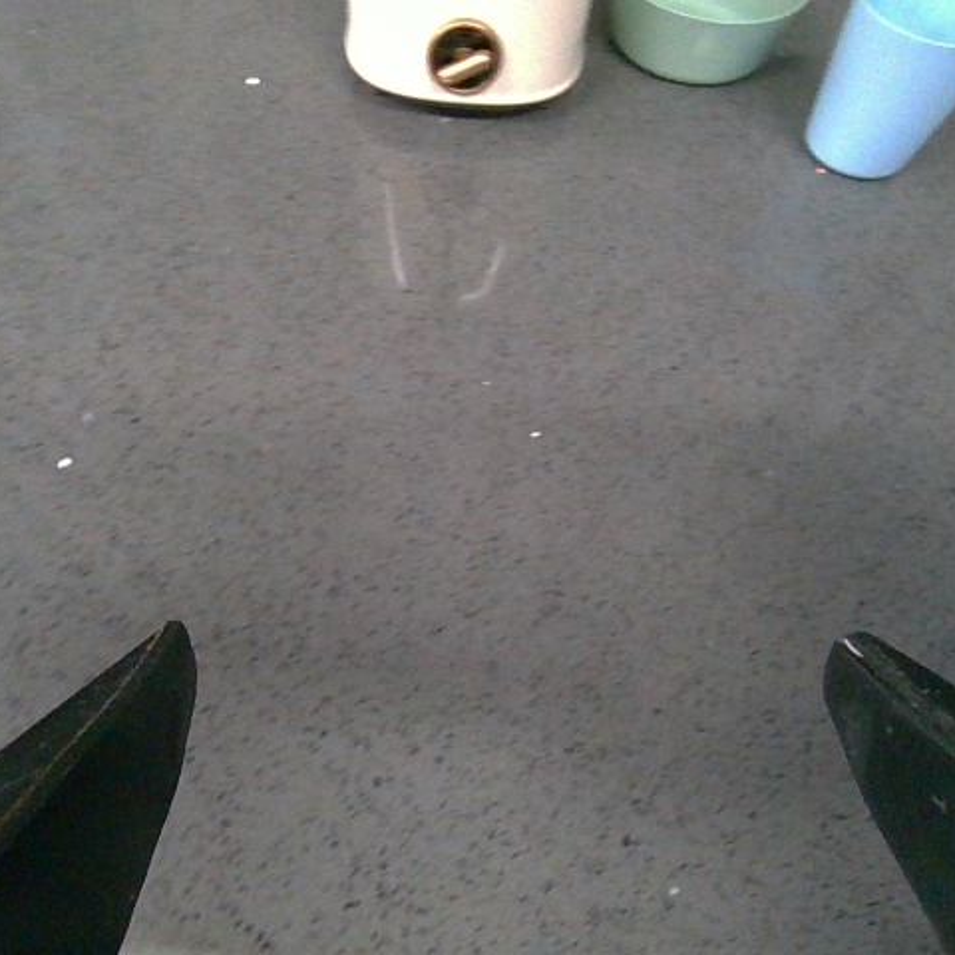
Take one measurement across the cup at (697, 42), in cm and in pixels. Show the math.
True span ≈ 9.3 cm
Edge pixels: (615, 42), (776, 42)
Apparent span = 776 − 615 = 161 px
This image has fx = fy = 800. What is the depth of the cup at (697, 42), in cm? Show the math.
Depth = focal length × true span ÷ apparent span = 800 × 9.3 ÷ 161 = 46.2 cm
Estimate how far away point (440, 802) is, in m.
0.256
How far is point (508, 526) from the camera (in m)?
0.315
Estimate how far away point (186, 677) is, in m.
0.100
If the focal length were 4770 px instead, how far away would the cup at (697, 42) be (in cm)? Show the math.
Depth = focal length × true span ÷ apparent span = 4770 × 9.3 ÷ 161 = 275.5 cm
